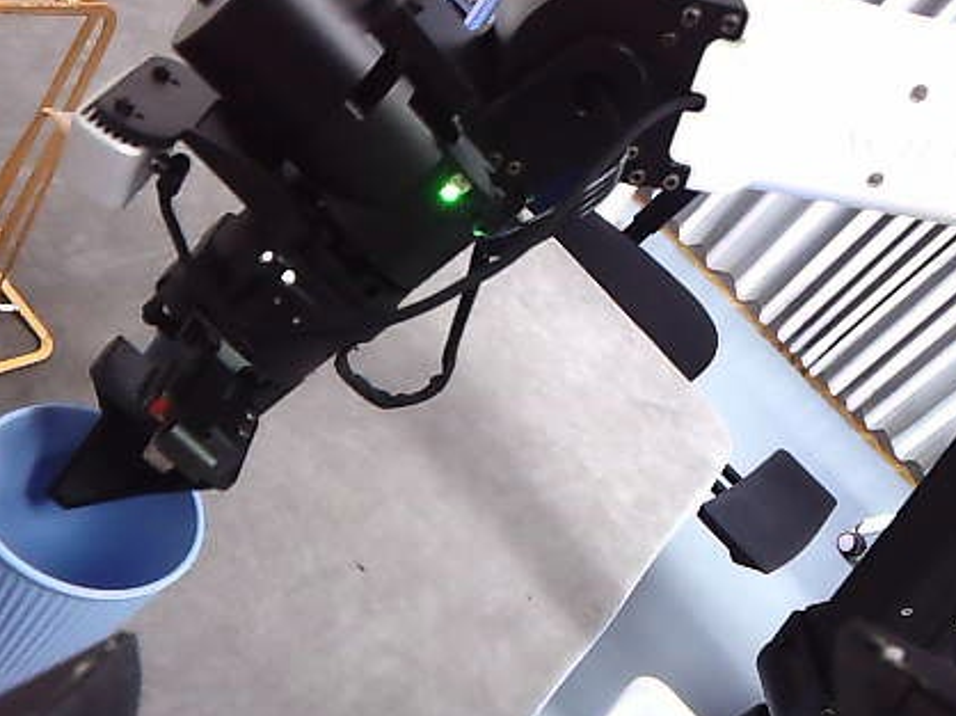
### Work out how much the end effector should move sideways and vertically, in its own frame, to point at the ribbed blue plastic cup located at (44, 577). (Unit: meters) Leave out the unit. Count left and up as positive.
(+0.145, -0.086)

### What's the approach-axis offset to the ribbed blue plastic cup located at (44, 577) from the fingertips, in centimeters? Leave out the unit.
18.9

